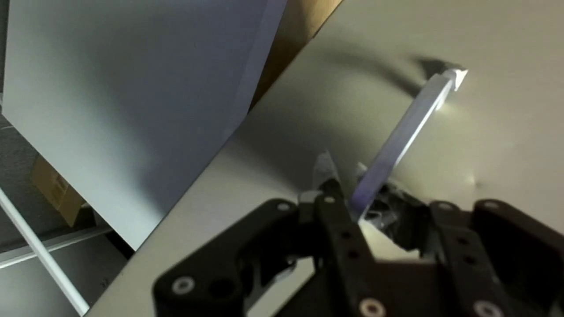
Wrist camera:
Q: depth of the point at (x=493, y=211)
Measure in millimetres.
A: 116 millimetres.
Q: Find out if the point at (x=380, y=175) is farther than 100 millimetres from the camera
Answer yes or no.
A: Yes.
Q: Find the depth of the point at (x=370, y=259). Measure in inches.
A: 3.5 inches.
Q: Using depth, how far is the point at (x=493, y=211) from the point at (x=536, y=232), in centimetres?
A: 1.4 centimetres.
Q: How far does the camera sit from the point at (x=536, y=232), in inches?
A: 4.2 inches.
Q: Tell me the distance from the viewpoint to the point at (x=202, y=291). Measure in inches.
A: 3.2 inches.
